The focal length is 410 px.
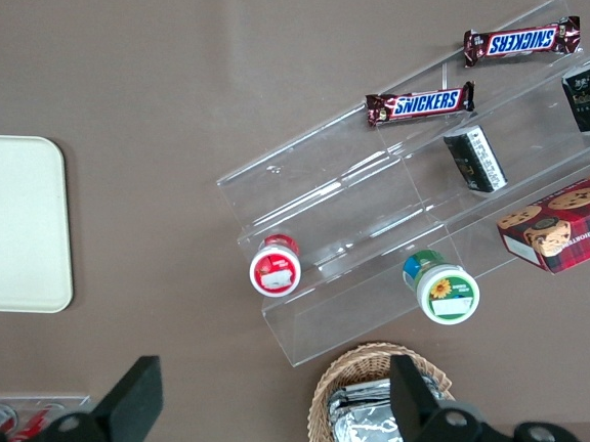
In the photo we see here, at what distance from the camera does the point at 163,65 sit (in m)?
0.543

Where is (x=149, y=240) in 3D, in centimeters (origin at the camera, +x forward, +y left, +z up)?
(58.4, 20.7, -2.8)

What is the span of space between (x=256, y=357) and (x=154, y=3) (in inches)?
19.96

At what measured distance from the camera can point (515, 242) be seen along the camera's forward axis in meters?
0.407

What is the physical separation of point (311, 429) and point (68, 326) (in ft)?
1.266

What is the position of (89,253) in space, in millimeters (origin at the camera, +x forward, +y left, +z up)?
(590, 292, -46)

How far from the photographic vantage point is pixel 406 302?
1.632 ft

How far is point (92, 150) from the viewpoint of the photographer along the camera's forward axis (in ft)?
1.855

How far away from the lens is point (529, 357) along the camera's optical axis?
60.3 cm

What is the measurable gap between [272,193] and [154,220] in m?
0.172

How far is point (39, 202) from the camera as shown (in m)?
0.579

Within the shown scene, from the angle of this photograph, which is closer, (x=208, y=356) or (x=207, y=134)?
(x=207, y=134)

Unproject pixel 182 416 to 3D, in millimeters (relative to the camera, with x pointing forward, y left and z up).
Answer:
(630, 171, -300)

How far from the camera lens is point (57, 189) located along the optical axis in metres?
0.573

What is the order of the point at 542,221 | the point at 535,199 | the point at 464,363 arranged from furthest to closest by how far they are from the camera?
the point at 464,363, the point at 535,199, the point at 542,221

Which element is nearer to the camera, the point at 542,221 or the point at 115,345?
the point at 542,221

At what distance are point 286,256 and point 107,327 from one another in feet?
1.190

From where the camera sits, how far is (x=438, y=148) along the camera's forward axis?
550 mm

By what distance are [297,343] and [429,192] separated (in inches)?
10.80

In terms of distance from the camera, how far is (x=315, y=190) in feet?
1.853

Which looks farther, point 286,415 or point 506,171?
point 286,415

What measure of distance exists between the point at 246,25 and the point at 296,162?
188 mm

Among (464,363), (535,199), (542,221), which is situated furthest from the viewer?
(464,363)
